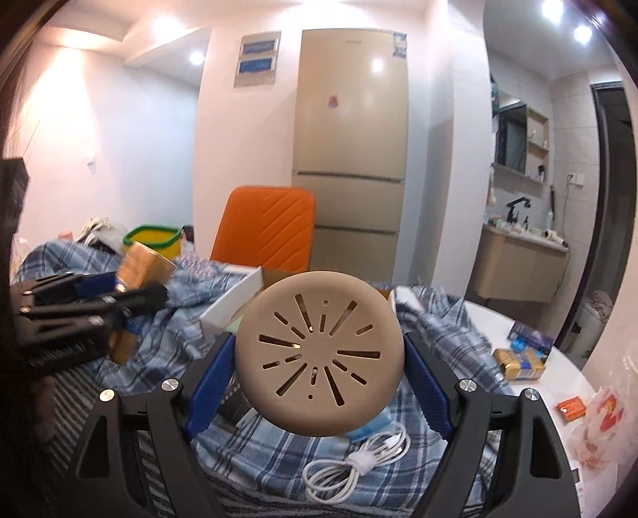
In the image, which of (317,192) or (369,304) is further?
(317,192)

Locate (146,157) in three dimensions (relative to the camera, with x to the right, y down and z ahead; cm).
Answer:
(-210.9, -136.8, 221.7)

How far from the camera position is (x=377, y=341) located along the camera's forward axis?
0.328ft

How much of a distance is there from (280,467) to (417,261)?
5.074ft

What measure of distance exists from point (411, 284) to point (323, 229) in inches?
32.26

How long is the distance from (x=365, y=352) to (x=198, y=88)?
411.7 cm

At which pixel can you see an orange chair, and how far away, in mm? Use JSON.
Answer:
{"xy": [267, 227], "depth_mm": 739}

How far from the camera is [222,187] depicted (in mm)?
1622

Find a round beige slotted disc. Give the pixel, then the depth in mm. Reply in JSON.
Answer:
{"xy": [319, 355], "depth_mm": 99}

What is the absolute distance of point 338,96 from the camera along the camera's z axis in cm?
89.8

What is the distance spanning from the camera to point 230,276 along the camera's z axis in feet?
1.602

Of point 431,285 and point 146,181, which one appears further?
point 146,181

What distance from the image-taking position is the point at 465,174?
100.4 cm

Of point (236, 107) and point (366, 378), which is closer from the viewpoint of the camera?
point (366, 378)

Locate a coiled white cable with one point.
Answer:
[359, 462]

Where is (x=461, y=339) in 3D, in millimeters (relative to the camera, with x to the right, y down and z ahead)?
(200, 99, 292)

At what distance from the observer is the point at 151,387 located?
203 millimetres

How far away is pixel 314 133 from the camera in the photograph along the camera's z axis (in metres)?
0.976

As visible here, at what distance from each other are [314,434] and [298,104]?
46.48 inches

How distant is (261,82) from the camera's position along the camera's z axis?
131.3 centimetres
